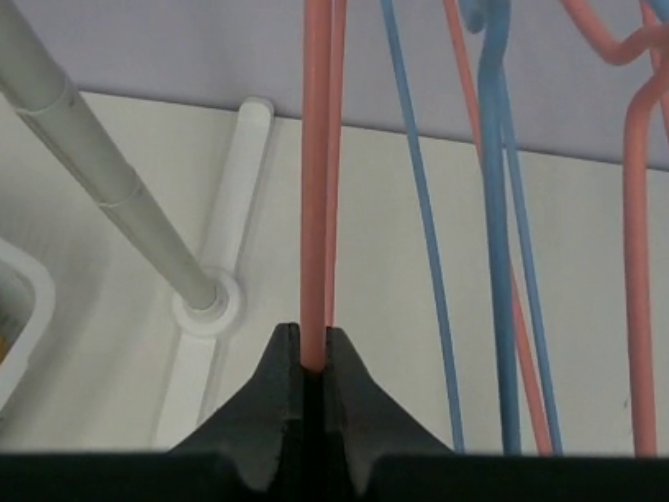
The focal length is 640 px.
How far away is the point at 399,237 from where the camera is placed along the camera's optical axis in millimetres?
547

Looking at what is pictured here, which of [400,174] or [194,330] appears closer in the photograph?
[194,330]

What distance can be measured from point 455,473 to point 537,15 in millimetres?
422

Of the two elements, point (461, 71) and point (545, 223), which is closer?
point (461, 71)

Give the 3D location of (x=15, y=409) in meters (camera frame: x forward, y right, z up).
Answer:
(0.508, -0.257, -0.127)

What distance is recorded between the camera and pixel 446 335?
0.514m

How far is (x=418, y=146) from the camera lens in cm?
56.6

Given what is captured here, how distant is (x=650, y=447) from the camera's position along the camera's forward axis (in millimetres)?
477

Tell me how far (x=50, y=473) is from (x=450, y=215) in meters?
0.533

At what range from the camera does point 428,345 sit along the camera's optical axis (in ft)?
1.695

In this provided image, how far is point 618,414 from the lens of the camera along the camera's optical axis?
1.627ft

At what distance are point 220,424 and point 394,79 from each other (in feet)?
1.462

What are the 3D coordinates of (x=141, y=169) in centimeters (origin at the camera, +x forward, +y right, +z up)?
(57.4, -17.3, 7.3)

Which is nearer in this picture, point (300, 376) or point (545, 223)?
point (300, 376)

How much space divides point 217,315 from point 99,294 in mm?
116

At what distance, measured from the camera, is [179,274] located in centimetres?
40.1

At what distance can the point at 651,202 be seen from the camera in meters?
0.550

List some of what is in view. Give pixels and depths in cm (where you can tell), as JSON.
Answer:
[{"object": "grey rack post", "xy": [38, 100], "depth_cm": 20.4}, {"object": "pink hanger", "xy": [315, 100]}, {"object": "white basket", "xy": [12, 287], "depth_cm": 48.9}, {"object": "table", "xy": [577, 232], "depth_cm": 54.3}, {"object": "blue hanger", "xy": [499, 182]}]
